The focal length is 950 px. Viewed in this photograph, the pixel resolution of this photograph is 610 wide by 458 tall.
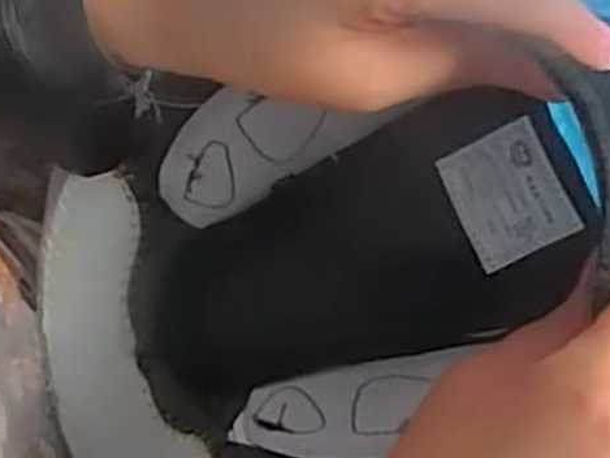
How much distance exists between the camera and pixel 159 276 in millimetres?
399

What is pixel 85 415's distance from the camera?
40.0cm

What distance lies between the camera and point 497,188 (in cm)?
35.0

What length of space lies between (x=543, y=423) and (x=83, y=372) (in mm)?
240

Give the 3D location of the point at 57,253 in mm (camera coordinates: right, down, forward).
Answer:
(-106, 10, 400)

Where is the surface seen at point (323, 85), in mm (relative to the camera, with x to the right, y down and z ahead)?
(5, -42, 278)

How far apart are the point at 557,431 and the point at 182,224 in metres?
0.216

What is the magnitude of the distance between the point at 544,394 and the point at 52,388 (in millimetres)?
254

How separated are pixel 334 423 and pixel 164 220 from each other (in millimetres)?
117

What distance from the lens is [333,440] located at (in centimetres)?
32.5

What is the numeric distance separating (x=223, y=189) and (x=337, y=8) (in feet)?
0.483

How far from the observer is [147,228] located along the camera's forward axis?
0.397 meters

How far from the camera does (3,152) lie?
1.931 ft

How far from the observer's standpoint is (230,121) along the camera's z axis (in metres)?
0.369

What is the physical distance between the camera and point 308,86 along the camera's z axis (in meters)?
0.280

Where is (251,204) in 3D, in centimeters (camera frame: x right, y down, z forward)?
(-2.2, -1.0, 38.9)

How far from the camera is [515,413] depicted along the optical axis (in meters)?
0.219

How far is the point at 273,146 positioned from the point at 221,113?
0.026m
